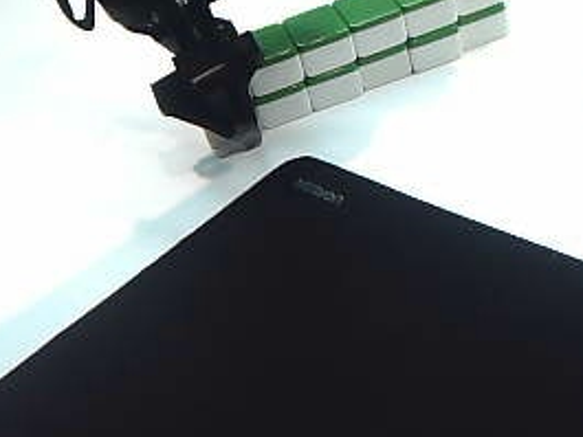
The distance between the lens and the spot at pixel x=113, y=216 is 57.4 cm.
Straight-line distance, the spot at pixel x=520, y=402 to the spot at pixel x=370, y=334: 7.8 cm.
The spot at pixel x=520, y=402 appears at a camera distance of 38.5 cm.
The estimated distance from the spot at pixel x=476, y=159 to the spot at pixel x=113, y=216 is 20.7 cm.
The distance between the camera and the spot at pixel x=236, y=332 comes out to 46.2 cm.
